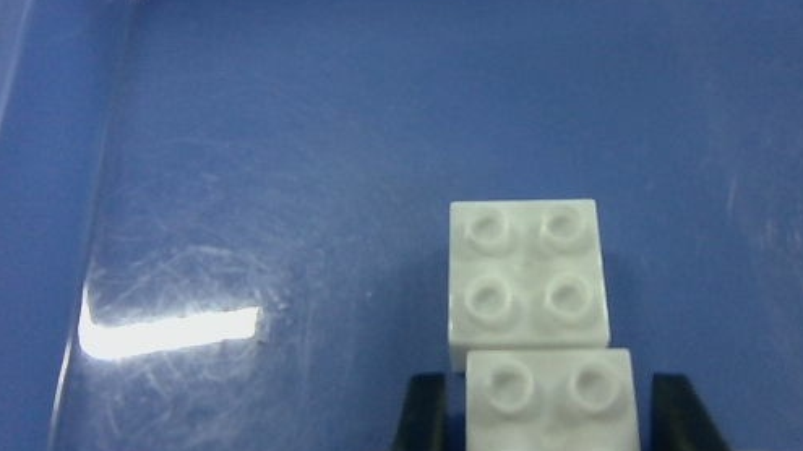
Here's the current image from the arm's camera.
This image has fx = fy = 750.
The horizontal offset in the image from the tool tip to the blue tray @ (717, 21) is 5 cm right.
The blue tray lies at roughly 22 cm from the camera.
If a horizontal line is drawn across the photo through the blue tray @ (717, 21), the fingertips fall below it.
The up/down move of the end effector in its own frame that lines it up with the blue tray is 9 cm up.
